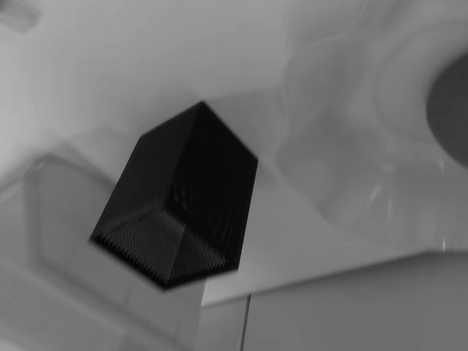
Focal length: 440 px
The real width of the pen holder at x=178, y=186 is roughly four inches.
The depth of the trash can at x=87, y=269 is fourteen inches.
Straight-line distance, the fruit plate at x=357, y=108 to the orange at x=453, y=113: three inches.
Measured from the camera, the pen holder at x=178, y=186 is eleven inches away.
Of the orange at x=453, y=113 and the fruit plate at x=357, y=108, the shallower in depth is the orange.
